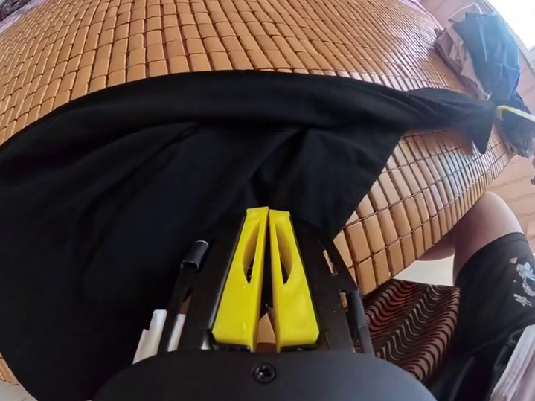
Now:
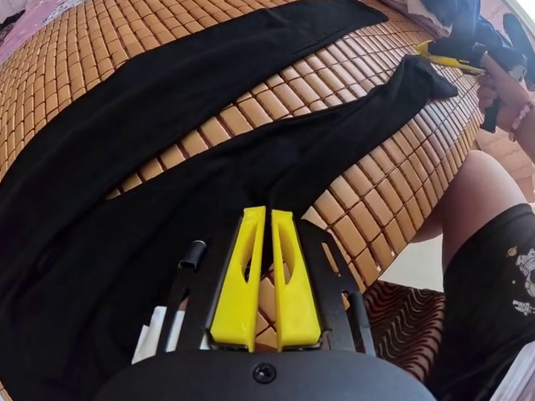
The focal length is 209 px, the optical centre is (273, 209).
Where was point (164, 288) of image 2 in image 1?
[304, 196]
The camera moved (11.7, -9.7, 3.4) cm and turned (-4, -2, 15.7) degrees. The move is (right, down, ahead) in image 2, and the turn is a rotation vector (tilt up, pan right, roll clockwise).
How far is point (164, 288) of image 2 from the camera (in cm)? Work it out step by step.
Match in image 1: (304, 196)
Lens distortion: too large to triangulate
Depth ≈ 14.9 cm
